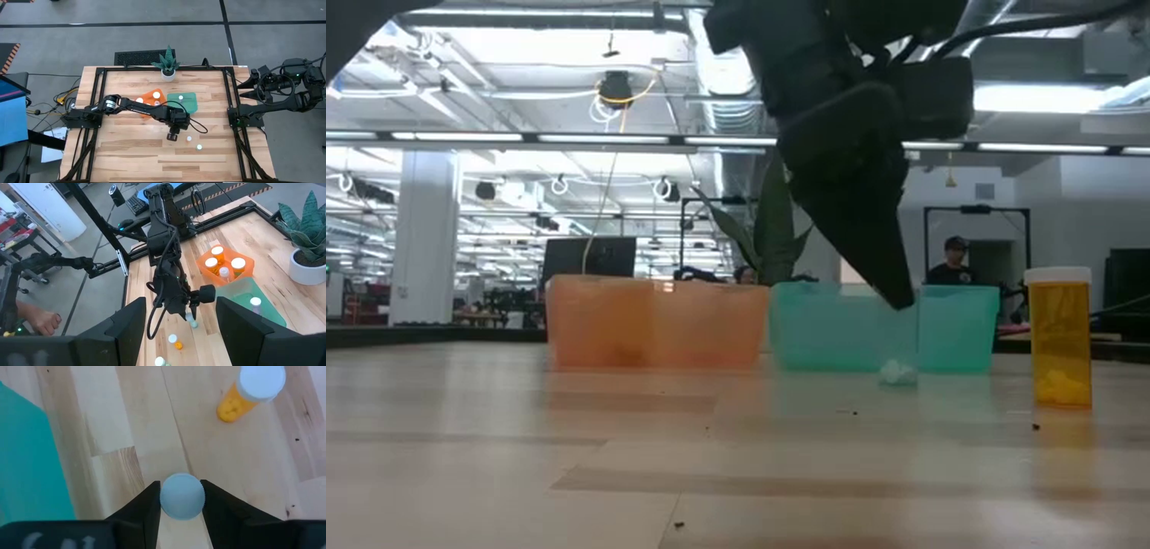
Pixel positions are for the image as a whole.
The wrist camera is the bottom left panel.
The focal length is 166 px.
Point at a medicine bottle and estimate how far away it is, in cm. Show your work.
Location: (182, 496)
Edges: (182, 473), (182, 519)
Size in pixels = 519 − 473 = 46 px
Physical size ≈ 2.6 cm
Depth = focal length × physical size / size in pixels = 166 × 2.6 / 46 = 9.4 cm
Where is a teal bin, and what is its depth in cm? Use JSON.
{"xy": [25, 467], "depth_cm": 11.5}
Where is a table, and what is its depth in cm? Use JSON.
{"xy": [152, 426], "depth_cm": 15.9}
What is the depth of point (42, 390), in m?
0.166
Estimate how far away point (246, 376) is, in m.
0.096
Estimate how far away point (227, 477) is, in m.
0.154
